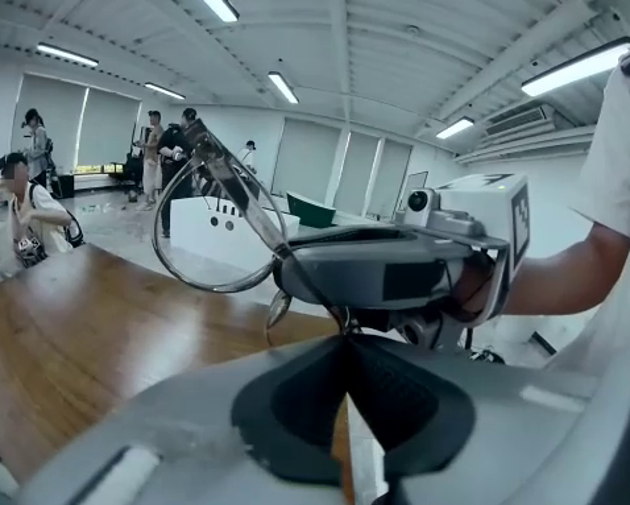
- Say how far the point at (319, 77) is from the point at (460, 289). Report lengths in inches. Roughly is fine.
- Around 153 in
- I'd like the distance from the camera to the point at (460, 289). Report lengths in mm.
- Around 112 mm
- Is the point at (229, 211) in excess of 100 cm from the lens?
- Yes
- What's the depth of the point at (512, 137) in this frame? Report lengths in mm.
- Around 1823 mm
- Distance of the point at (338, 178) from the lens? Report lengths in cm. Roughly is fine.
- Around 455 cm
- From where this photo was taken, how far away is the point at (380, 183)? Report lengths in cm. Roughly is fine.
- Around 450 cm
